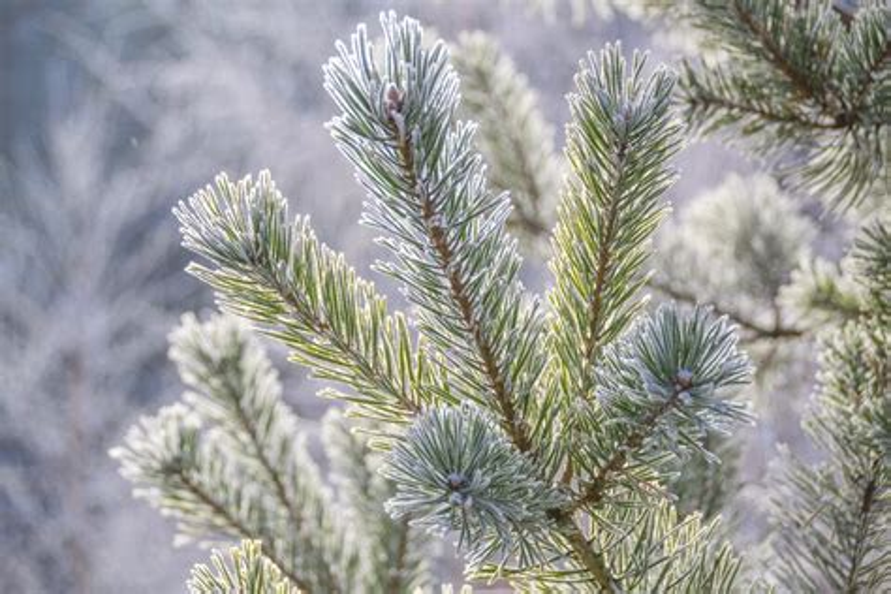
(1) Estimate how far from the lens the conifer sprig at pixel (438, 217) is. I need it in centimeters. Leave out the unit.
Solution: 56.0
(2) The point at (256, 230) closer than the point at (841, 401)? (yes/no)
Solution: Yes.
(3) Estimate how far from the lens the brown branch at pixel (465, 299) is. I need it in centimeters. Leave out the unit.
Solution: 58.0
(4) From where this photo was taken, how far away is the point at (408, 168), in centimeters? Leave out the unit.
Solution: 54.8
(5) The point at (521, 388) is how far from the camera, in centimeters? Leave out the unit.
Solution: 59.6
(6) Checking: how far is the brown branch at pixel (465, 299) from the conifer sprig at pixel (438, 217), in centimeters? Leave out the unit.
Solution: 3.7
